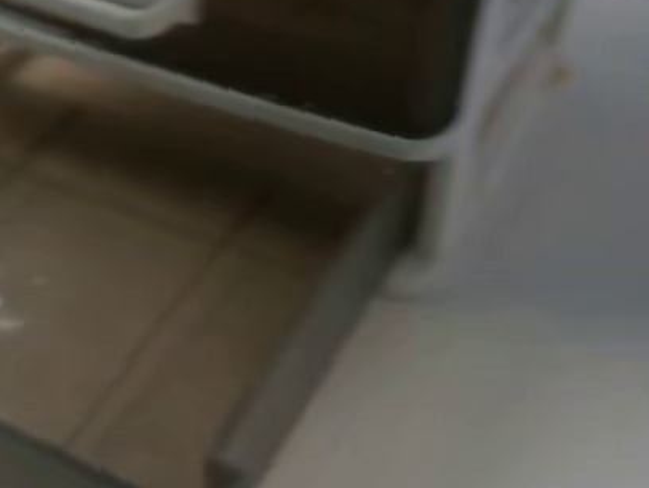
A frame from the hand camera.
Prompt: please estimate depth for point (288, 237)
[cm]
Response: Looks like 47.8 cm.

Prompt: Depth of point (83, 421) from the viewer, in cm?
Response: Looks like 41.7 cm.

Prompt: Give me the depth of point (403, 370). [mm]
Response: About 432 mm from the camera.

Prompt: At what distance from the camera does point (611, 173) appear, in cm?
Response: The depth is 50.8 cm.

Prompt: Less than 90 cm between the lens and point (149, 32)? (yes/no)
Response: Yes.

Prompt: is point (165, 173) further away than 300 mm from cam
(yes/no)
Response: Yes.

